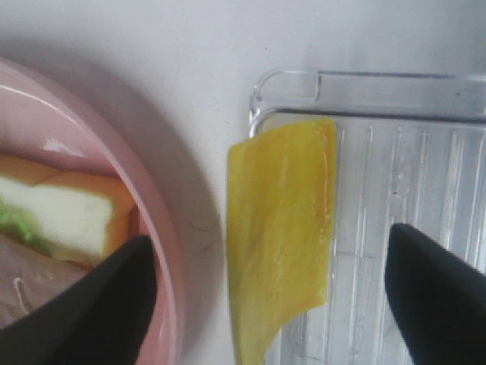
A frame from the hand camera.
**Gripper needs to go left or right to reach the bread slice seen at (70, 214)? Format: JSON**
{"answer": "left"}

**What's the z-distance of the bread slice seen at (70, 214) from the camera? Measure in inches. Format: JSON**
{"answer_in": 6.7}

